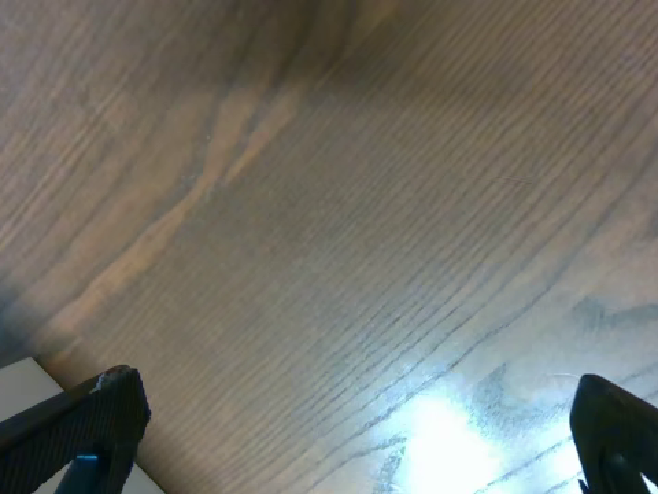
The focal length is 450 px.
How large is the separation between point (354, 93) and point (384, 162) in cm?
4.0

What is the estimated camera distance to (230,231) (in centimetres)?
26.4

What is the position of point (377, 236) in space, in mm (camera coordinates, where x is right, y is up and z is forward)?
(28, 6, 247)

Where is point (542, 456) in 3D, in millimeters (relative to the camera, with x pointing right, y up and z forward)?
(120, -118, 243)

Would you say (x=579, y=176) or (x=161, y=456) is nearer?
(x=579, y=176)

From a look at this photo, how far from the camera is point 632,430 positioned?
0.235 feet

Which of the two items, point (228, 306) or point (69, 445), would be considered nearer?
point (69, 445)

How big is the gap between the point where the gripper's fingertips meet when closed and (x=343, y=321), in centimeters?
16.2

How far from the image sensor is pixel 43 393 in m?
0.287

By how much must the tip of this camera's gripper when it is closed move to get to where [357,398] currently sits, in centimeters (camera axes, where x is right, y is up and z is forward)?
(1.2, -5.4, 16.6)

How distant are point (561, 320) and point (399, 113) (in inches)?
5.56

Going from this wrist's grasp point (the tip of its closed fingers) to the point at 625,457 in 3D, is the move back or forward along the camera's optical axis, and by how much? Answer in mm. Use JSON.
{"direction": "back", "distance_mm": 21}

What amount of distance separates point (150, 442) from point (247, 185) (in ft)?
0.586

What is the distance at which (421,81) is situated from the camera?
0.232 meters

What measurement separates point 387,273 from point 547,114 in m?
0.118

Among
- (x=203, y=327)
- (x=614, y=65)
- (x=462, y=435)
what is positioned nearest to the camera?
(x=614, y=65)

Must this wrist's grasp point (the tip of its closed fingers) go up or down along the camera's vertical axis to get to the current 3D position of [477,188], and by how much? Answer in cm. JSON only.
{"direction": "up", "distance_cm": 6.6}

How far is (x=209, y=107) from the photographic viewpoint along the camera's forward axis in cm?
25.7

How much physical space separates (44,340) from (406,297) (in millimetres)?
237

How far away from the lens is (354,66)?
0.238m

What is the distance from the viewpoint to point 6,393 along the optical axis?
0.271 metres

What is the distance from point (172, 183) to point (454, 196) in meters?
0.163

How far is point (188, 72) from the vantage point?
257 mm

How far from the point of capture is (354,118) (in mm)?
241

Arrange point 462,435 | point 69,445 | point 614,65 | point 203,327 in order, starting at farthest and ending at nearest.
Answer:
1. point 203,327
2. point 462,435
3. point 614,65
4. point 69,445

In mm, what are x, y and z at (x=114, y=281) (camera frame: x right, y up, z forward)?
(-133, -22, 283)
